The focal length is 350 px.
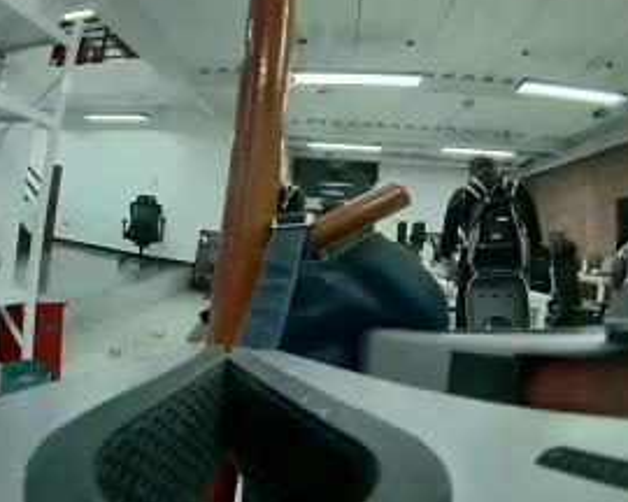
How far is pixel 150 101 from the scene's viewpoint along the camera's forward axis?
420.5 cm

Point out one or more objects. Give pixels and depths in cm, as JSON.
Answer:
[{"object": "flat strap", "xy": [273, 277], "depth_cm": 16.8}]

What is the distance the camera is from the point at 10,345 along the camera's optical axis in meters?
1.331

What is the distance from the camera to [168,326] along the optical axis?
3.001m

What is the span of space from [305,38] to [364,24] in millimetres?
562

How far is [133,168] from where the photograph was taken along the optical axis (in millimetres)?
4485

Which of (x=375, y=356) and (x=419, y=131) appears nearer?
(x=375, y=356)

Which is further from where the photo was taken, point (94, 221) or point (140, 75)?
point (94, 221)

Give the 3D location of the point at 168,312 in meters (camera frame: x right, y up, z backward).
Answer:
(-1.441, -0.671, -3.390)

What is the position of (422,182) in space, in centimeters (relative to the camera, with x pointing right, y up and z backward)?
(155.4, 93.1, -502.1)

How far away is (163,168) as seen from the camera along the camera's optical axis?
4.504m

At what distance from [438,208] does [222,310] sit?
205.37 inches

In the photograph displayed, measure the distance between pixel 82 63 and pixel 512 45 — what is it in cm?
531.5

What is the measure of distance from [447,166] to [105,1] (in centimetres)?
468.5

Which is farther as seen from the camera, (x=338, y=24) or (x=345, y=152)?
(x=345, y=152)

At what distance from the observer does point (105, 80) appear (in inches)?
151.78

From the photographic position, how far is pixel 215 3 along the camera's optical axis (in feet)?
7.510

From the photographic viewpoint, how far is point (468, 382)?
0.394ft
